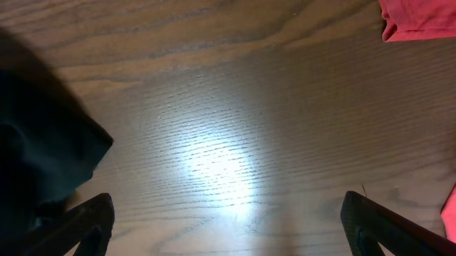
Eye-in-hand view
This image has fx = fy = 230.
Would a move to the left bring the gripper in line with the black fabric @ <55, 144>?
yes
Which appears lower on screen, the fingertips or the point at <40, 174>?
the fingertips
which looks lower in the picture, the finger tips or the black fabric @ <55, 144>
the finger tips
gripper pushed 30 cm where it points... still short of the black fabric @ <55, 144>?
no
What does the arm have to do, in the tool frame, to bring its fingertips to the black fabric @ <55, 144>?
17.4 cm left; 4.2 cm down; 13.2 cm forward
